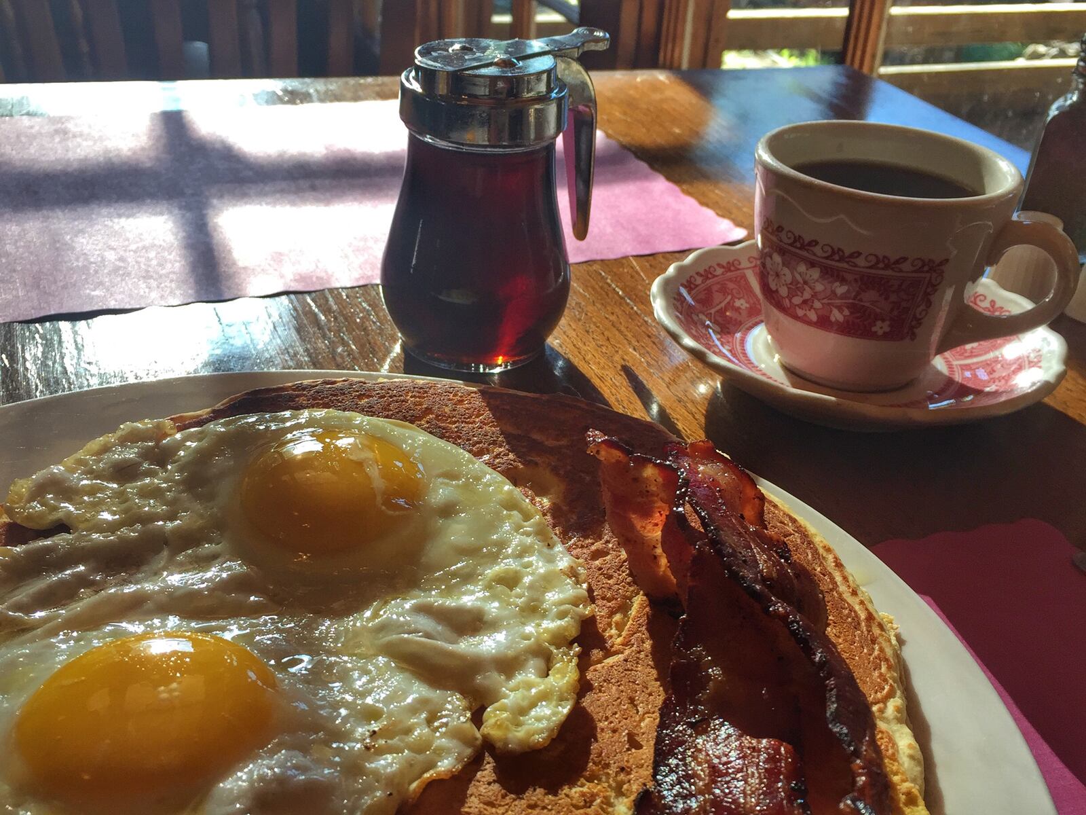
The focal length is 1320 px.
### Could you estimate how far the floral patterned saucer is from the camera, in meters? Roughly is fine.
0.54 m

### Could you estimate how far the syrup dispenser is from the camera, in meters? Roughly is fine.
0.49 m

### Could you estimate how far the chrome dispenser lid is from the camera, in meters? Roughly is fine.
0.46 m

